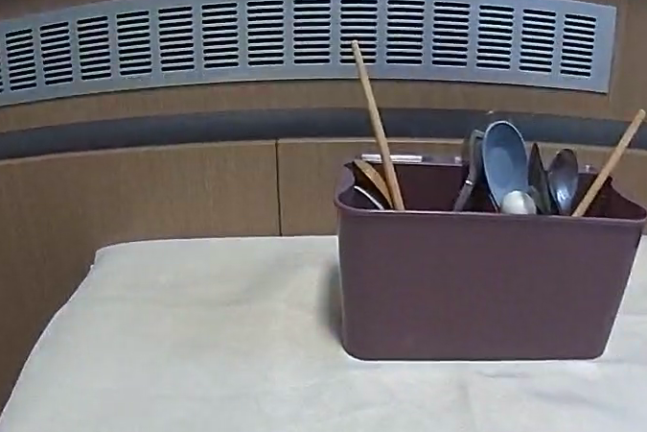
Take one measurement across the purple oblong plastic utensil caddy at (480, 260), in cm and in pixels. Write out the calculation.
Real span: about 17.8 cm
Endpoints: (339, 260), (633, 260)
Apparent span = 633 - 339 = 294 px
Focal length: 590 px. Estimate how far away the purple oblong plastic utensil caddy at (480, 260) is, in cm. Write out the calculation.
Depth = focal length * real span / apparent span = 590 * 17.8 / 294 = 35.7 cm
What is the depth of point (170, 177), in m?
0.492
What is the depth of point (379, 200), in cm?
37.2
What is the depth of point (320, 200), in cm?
51.5
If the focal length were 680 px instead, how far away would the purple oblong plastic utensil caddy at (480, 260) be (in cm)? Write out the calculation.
Depth = focal length * real span / apparent span = 680 * 17.8 / 294 = 41.2 cm
